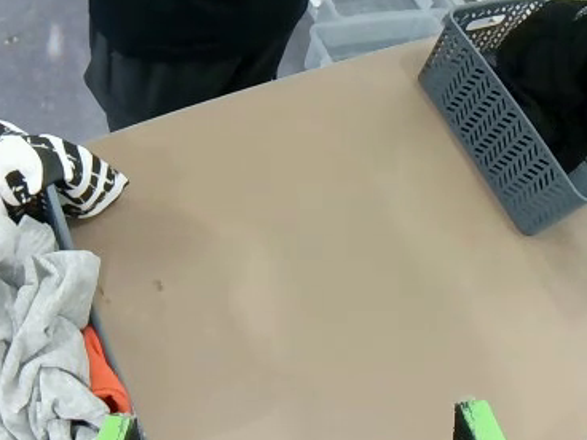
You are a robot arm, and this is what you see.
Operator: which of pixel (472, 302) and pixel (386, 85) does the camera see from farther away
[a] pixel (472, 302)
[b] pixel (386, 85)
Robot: b
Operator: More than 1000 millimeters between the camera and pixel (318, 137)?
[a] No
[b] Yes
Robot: a
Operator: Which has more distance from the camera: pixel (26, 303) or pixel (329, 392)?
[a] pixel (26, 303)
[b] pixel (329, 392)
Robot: b
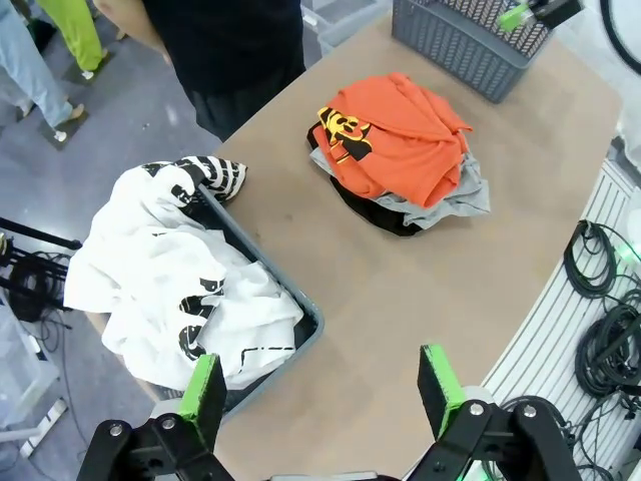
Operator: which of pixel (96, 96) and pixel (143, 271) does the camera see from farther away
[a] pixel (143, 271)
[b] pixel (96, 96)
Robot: b
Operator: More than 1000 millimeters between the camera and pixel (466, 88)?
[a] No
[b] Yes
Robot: a
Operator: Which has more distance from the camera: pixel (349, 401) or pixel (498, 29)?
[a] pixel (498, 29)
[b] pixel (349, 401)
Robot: a
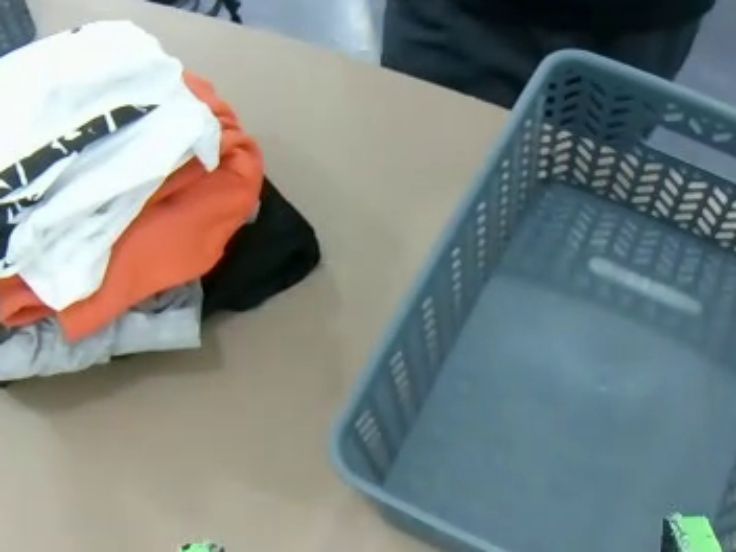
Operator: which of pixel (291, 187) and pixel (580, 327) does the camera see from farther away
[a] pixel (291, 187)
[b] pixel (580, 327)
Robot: a
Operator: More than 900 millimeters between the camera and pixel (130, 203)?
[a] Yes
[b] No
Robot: b
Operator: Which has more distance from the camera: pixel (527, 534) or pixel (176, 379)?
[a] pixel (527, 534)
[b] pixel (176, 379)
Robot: b
